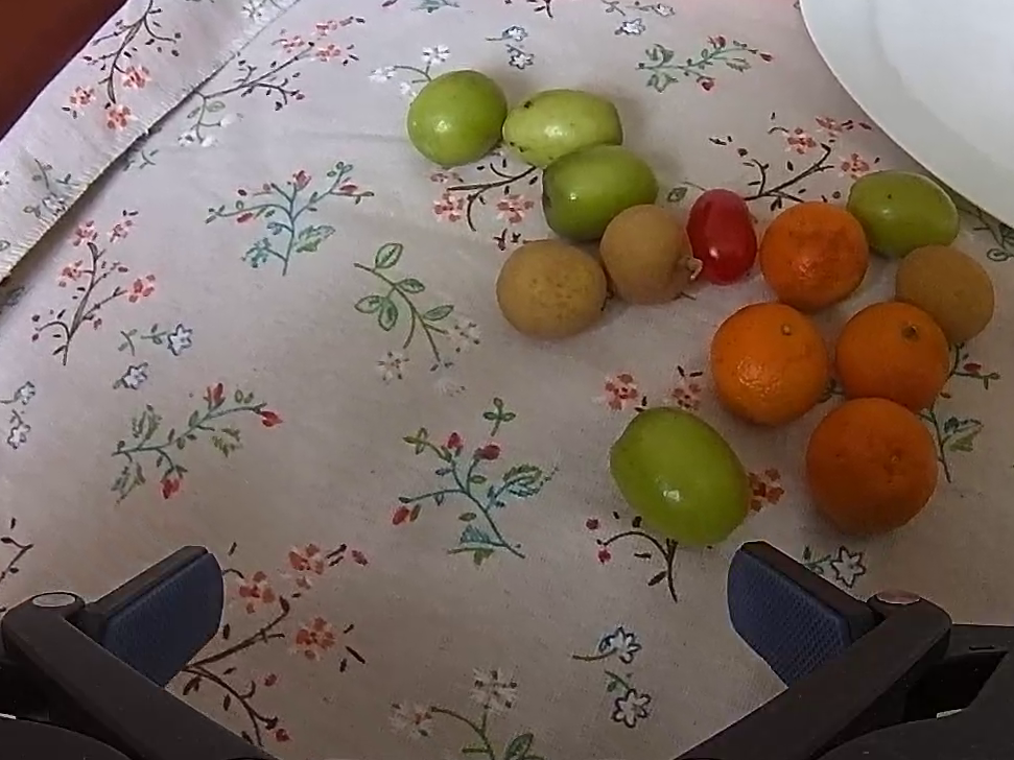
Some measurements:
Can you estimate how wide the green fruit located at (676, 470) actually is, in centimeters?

~2.7 cm

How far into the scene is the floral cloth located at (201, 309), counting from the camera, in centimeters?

~24.1 cm

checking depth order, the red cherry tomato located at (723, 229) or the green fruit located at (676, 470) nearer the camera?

the green fruit

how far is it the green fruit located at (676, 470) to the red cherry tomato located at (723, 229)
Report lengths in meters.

~0.078 m

